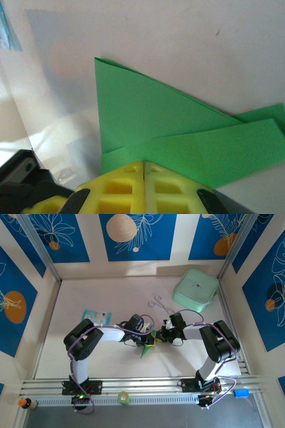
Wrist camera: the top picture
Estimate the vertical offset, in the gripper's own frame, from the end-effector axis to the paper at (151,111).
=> 3.6 centimeters up
